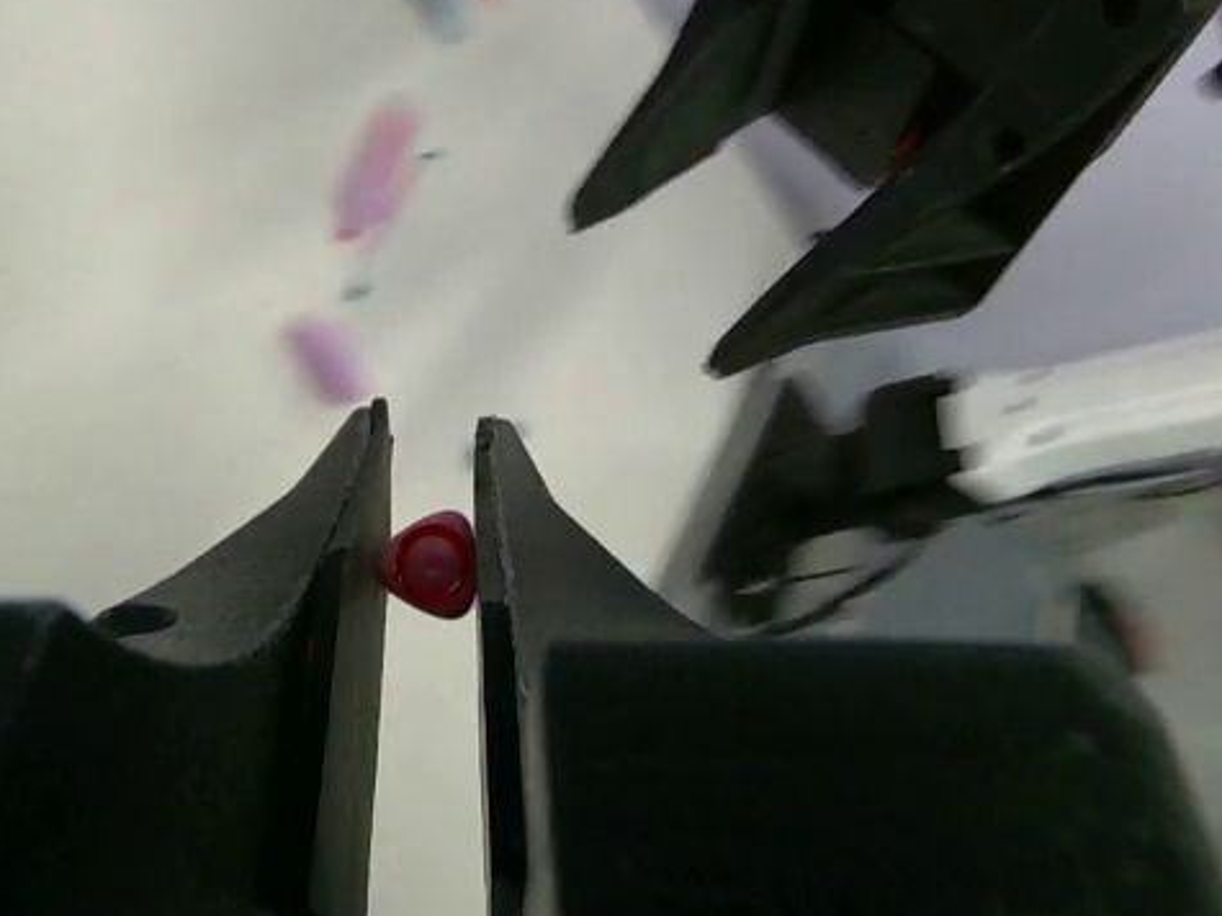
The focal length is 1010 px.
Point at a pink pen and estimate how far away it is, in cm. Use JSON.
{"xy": [376, 181], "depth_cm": 52.9}
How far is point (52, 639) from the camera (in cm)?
3.7
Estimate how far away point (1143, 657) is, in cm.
103.7
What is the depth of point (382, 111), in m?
0.55
